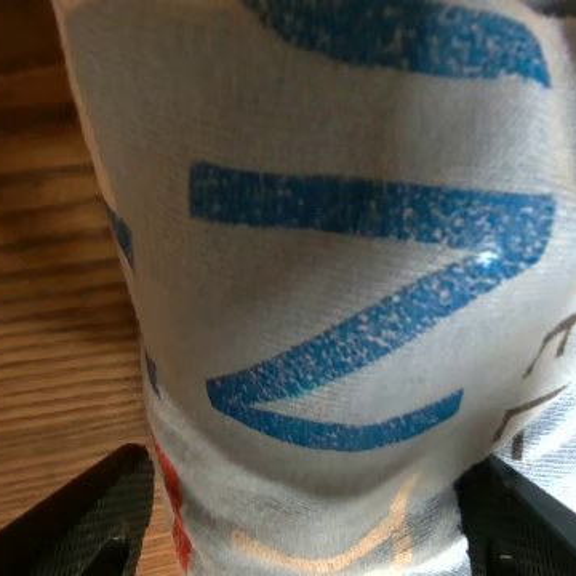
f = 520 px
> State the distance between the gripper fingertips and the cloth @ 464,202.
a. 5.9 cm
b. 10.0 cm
a.
